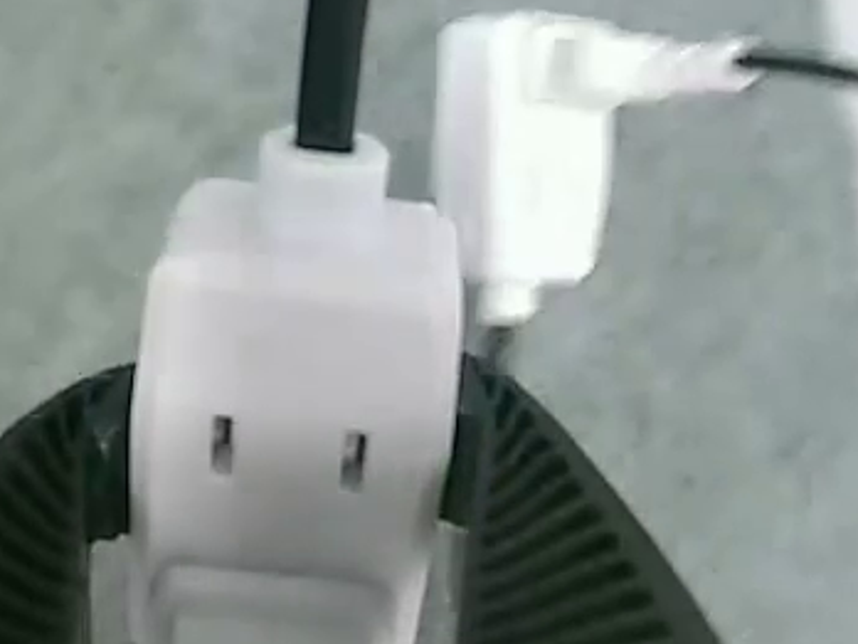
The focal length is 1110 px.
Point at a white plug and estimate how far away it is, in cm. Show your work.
Pixel: (533, 82)
Edges: (587, 272), (599, 23)
Size in pixels = √((599 - 587)² + (272 - 23)²) = 249 px
Real size ≈ 4.9 cm
Distance from the camera = focal length · real size / size in pixels = 1110 · 4.9 / 249 = 21.8 cm
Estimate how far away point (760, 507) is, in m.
0.282
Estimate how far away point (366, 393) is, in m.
0.115
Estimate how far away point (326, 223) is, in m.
0.118
